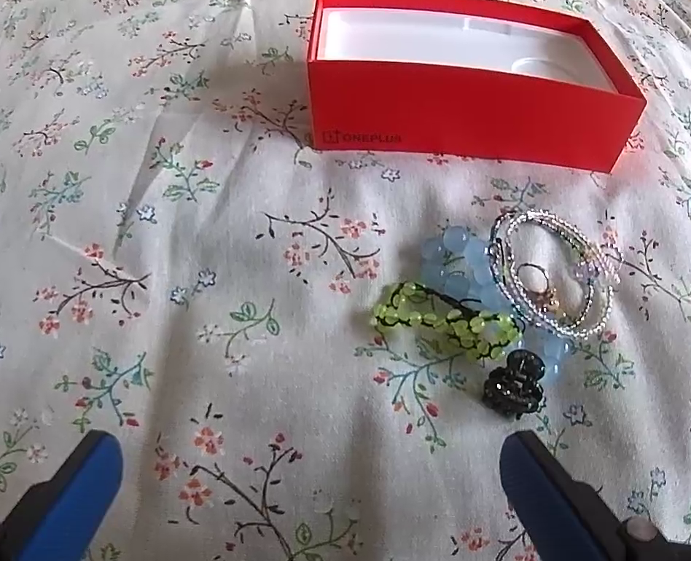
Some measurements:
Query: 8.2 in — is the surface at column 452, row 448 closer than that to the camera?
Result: yes
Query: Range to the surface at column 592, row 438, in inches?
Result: approx. 6.0 in
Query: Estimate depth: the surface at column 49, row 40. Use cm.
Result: approx. 32.7 cm
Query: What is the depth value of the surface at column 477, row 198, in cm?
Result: approx. 21.5 cm
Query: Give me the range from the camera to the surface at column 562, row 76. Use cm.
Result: approx. 22.3 cm
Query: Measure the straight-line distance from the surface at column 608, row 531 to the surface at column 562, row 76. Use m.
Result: approx. 0.244 m
